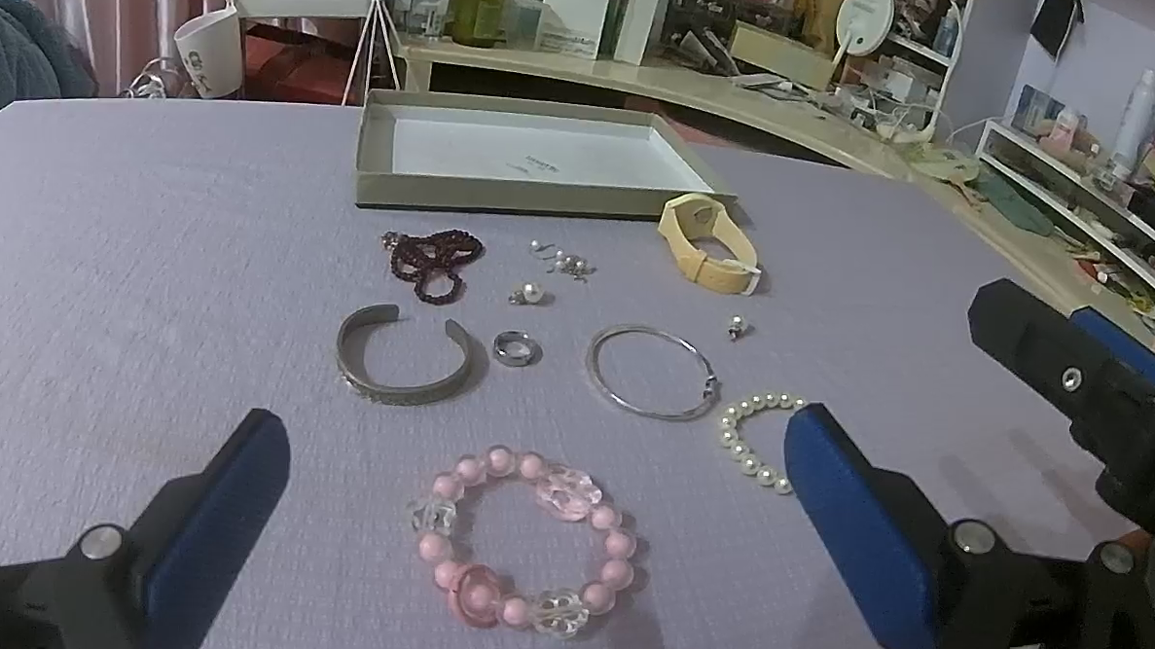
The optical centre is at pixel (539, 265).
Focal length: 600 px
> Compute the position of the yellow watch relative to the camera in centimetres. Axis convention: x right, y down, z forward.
(10.9, -2.4, 42.5)
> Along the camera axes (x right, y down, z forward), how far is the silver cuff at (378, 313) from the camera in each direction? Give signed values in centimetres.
(-8.5, 3.3, 30.5)
